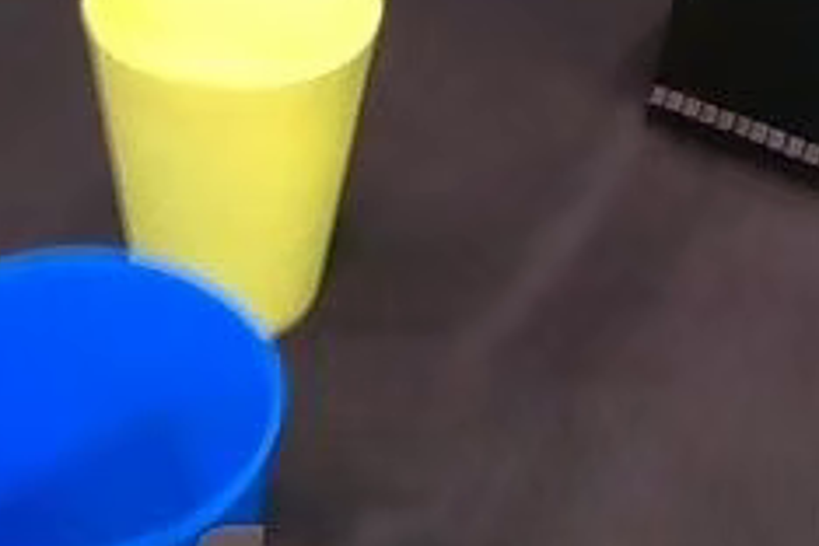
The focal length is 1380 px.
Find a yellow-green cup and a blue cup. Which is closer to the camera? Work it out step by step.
Yellow-green cup: at (232, 29), depth ≈ 33.3 cm
Blue cup: at (64, 414), depth ≈ 24.0 cm
Depths: 24.0 < 33.3
Closer: blue cup
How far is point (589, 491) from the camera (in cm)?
30.3
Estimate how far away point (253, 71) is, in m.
0.340
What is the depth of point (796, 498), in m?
0.308
